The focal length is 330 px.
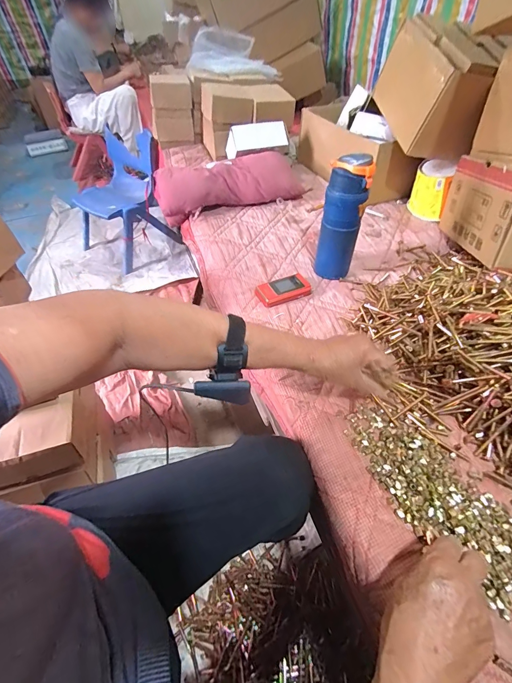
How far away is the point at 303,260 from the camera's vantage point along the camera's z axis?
0.742m

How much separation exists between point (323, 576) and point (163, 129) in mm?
1394

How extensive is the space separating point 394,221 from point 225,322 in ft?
2.230

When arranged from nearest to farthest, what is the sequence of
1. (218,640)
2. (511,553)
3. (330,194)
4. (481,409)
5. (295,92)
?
(511,553)
(481,409)
(330,194)
(218,640)
(295,92)

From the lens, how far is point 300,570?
0.742 meters

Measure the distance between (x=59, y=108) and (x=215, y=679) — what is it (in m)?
2.363

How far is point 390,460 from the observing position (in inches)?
16.76

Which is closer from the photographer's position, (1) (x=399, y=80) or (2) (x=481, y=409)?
(2) (x=481, y=409)

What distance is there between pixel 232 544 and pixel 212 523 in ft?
0.142

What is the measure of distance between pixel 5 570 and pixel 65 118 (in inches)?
88.38

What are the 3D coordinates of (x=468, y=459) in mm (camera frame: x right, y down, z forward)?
(274, 152, 433)

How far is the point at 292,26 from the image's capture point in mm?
1378

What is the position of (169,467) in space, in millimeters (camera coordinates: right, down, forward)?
(-115, 166, 441)

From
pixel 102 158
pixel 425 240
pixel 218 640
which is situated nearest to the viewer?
pixel 218 640

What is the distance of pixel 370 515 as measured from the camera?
0.389 meters

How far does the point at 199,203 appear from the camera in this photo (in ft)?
2.764

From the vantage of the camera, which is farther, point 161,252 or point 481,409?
point 161,252

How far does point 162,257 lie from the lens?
1.477 meters

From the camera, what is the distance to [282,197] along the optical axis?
897mm

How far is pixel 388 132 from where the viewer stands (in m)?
0.838

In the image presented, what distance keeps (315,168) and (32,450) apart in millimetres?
1056

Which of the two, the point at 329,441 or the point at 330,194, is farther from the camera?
the point at 330,194

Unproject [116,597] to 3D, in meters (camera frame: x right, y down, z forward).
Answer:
(-0.140, 0.256, 0.337)
